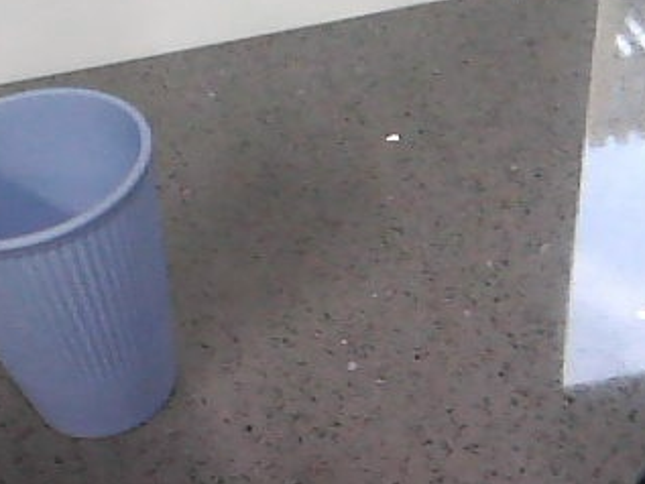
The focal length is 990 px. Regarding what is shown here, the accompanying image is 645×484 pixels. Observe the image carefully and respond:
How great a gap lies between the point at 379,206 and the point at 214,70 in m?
0.148

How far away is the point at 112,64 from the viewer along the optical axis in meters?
0.553

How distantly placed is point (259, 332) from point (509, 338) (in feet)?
0.314

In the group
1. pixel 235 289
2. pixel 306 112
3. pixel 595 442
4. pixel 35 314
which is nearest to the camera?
pixel 35 314

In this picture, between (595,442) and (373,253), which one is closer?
(595,442)

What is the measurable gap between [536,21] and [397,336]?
0.773 feet

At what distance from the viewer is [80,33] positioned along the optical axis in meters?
0.539

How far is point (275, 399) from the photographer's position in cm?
36.4

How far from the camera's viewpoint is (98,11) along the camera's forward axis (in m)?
0.533

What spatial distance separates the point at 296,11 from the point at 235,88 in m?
0.066

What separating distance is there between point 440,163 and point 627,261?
9.9 centimetres

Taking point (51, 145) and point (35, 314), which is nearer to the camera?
point (35, 314)

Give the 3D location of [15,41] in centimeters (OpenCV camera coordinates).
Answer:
(-16.6, -10.8, 53.5)

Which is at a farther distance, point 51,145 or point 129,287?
point 51,145

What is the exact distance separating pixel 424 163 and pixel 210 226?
103mm

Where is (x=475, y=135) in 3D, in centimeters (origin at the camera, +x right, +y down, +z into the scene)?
(7.1, -5.0, 47.5)

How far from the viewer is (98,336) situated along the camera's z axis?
315mm

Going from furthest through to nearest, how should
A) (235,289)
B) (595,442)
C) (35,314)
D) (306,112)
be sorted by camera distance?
(306,112), (235,289), (595,442), (35,314)

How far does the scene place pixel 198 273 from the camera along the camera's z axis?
0.421 meters

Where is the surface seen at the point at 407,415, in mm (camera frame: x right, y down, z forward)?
(30, 62, 353)

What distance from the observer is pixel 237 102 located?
513mm

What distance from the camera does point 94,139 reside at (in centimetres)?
33.6

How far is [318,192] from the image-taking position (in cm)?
45.5
